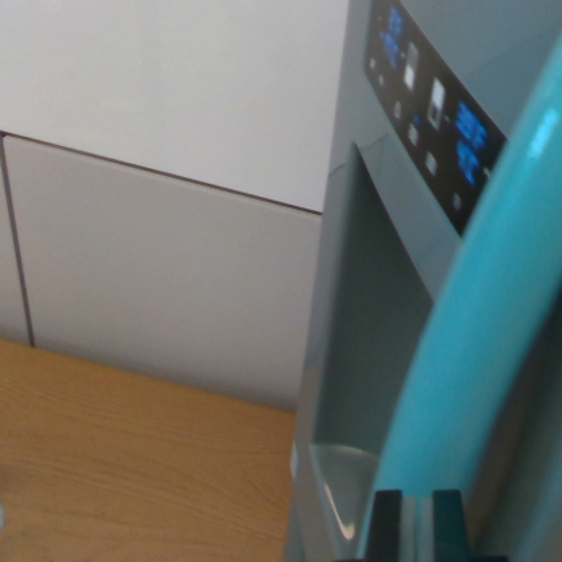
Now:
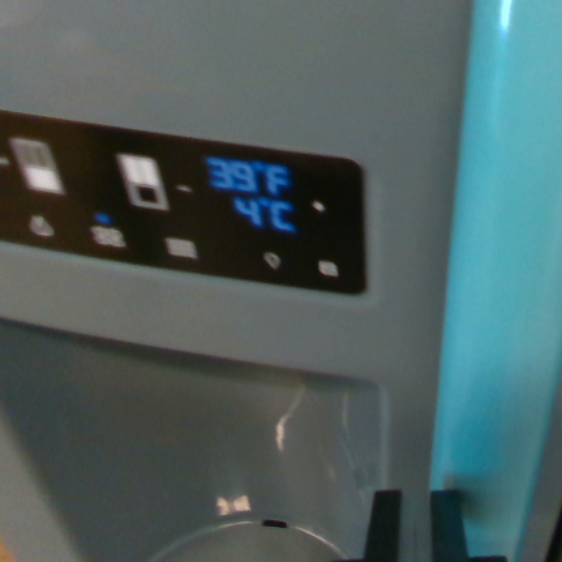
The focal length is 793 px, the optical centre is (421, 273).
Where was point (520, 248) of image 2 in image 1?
out of view
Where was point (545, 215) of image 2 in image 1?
out of view
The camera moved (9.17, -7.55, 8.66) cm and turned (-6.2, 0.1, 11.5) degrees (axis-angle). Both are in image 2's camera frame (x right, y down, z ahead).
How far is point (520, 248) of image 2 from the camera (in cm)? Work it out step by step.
Match in image 1: out of view, so can't triangulate
Estimated depth: about 12.9 cm
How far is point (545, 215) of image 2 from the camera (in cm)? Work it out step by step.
Match in image 1: out of view, so can't triangulate
Estimated depth: about 12.6 cm
